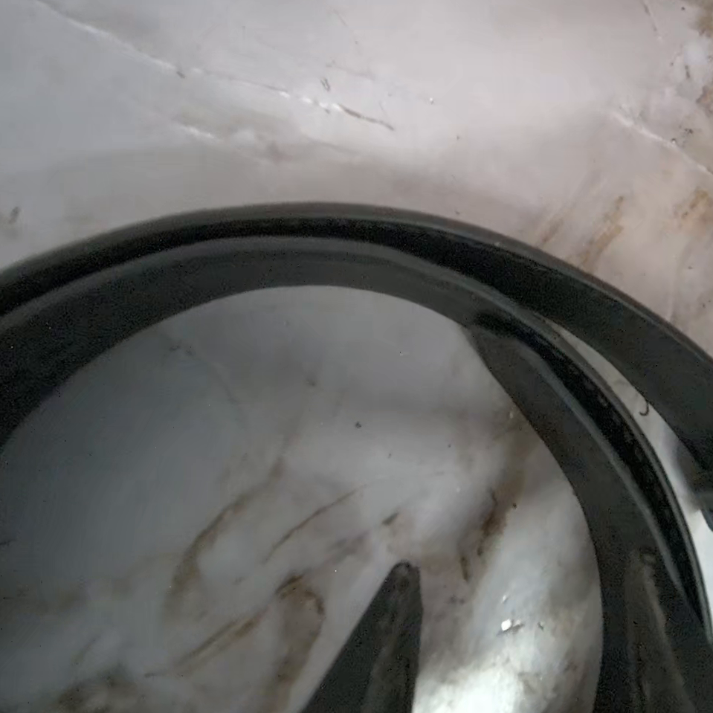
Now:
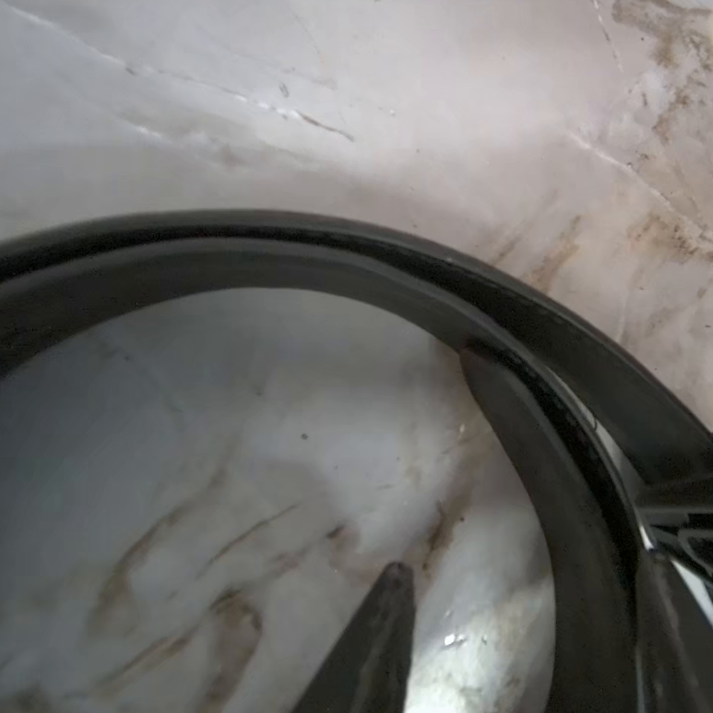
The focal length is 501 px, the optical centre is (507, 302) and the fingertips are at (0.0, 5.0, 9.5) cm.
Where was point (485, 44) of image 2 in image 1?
[520, 26]
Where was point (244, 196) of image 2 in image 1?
[292, 191]
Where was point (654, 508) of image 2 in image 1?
out of view
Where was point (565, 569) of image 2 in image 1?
[608, 559]
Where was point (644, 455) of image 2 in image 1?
[700, 438]
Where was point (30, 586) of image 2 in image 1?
[110, 572]
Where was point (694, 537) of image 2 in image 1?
out of view
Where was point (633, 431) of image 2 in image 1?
[686, 414]
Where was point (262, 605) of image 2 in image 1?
[324, 590]
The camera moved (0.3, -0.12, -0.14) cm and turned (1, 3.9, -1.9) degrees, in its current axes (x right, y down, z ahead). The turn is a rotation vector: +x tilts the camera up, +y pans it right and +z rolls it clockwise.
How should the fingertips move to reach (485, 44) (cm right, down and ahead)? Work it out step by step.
In image 1: (520, 26)
Lens distortion: small
Without the rotation = (520, 26) rotated by (-1, -3.9, 1.9) degrees = (495, 37)
Disparity in x = 495 - 485 = 10 px
Pixels from centre = 495 - 507 = -12 px
Depth = (focal length * move right - pixels from centre * move ahead) / disparity = (501 * 0.3 - (-12) * (-0.14)) / 10 = (150.3 - 1.68) / 10 = 148.62 / 10 = 14.9 cm
Right of the camera: about -0.7 cm
Down from the camera: about -7.1 cm
Offset = (right, down, depth) - fingertips = (-0.7, -7.1, 14.9) - (0.0, 5.0, 9.5) = (-0.7, -12.1, 5.4) cm
Between the fingers? no
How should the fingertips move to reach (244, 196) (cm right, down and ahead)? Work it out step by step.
In image 1: (292, 191)
Lens distortion: small
Without the rotation = (292, 191) rotated by (-1, -3.9, 1.9) degrees = (255, 189)
Disparity in x = 255 - 244 = 11 px
Pixels from centre = 255 - 507 = -252 px
Depth = (focal length * move right - pixels from centre * move ahead) / disparity = (501 * 0.3 - (-252) * (-0.14)) / 11 = (150.3 - 35.28) / 11 = 115.02 / 11 = 10.5 cm
Right of the camera = (x - centre x) * depth / focal length = (244 - 507) * 10.5 / 501 = -5.5 cm
Down from the camera = (y - centre y) * depth / focal length = (196 - 302) * 10.5 / 501 = -2.2 cm
Offset = (right, down, depth) - fingertips = (-5.5, -2.2, 10.5) - (0.0, 5.0, 9.5) = (-5.5, -7.2, 1.0) cm
Between the fingers? no
